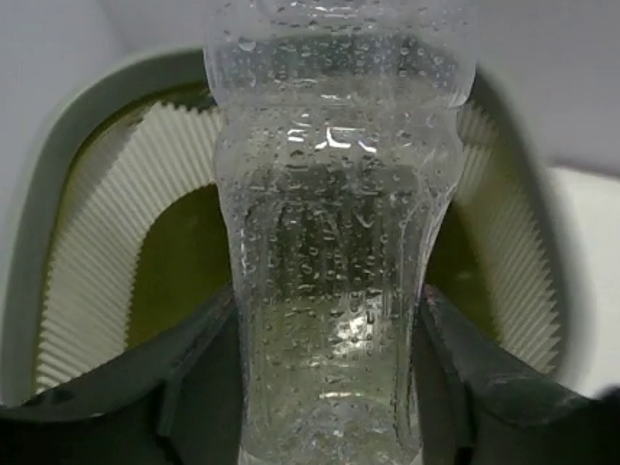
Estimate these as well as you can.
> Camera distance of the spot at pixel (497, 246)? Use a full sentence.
From the lens, the spot at pixel (497, 246) is about 31.3 centimetres away.
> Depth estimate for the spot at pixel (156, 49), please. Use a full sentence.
Along the camera's viewing axis, the spot at pixel (156, 49) is 31.4 centimetres out.
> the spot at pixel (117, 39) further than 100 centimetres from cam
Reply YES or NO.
NO
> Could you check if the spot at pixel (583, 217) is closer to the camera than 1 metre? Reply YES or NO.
YES
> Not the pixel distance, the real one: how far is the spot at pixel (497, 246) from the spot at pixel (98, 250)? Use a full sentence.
distance from the spot at pixel (497, 246) to the spot at pixel (98, 250) is roughly 22.4 centimetres
